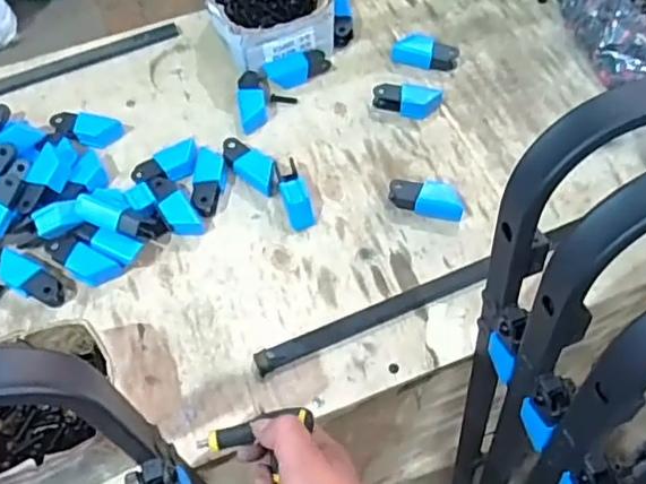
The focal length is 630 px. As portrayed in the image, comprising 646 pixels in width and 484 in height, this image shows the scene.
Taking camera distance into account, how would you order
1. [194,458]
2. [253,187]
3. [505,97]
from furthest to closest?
[505,97] > [253,187] > [194,458]

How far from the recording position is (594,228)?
1.303 feet

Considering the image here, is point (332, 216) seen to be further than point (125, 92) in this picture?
No

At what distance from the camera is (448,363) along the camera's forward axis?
65.8 centimetres

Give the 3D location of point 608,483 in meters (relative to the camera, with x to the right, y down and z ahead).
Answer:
(0.213, 0.180, 0.469)

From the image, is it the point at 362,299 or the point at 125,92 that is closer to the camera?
the point at 362,299

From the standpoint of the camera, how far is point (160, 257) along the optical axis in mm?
727

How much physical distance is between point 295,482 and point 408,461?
0.835 meters

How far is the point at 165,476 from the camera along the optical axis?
0.471 m

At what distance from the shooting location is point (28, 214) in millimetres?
729

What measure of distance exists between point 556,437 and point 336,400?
8.72 inches

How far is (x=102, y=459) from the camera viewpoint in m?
0.564

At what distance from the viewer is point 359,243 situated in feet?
2.395

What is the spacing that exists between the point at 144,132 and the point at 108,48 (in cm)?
16.6

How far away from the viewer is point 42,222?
710 millimetres

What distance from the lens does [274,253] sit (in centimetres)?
72.8

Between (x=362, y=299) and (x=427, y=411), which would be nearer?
(x=362, y=299)

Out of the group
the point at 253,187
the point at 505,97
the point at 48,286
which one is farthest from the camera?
the point at 505,97

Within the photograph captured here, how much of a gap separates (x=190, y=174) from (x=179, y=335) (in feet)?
0.664

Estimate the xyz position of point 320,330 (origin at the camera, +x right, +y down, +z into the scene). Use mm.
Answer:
(-2, 94, 673)

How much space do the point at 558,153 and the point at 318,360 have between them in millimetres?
340

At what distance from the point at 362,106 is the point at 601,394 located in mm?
528

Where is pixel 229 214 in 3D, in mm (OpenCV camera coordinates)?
(-112, -33, 757)
